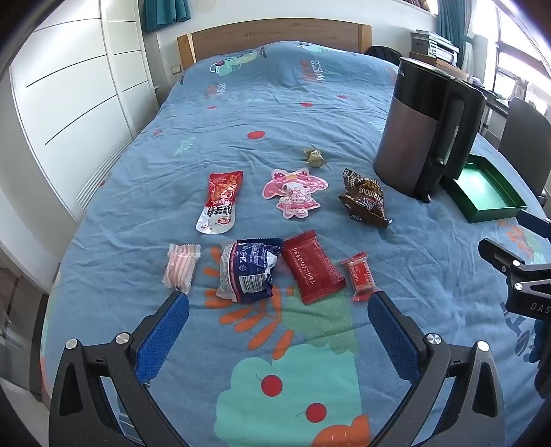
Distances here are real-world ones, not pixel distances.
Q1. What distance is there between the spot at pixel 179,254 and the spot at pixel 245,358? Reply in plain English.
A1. roughly 15.4 cm

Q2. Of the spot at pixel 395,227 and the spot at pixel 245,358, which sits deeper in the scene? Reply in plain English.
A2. Probably the spot at pixel 395,227.

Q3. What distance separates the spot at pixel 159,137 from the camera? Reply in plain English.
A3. It's about 58.4 cm away.

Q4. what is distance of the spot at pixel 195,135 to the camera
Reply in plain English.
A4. It's roughly 53.2 cm from the lens.

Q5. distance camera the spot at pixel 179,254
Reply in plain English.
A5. It's 25.7 cm away.

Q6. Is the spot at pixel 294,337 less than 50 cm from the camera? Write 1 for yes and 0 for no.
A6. 1

